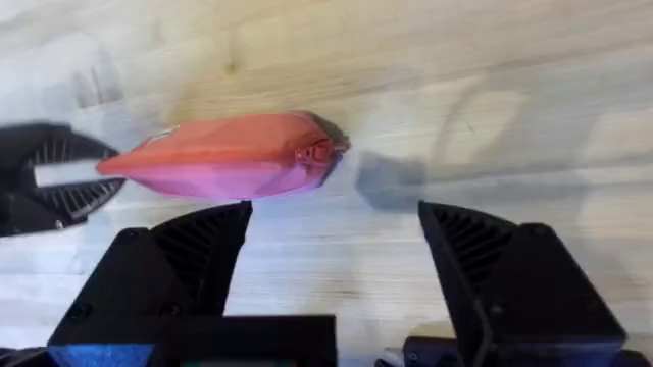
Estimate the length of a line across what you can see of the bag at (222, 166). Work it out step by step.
Physical size ≈ 7.1 cm
Edge pixels: (218, 121), (226, 197)
Size in the image = sqrt((226 - 218)^2 + (197 - 121)^2) = 76 px
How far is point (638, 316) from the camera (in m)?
0.309
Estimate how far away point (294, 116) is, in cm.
34.1
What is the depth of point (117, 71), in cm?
45.4
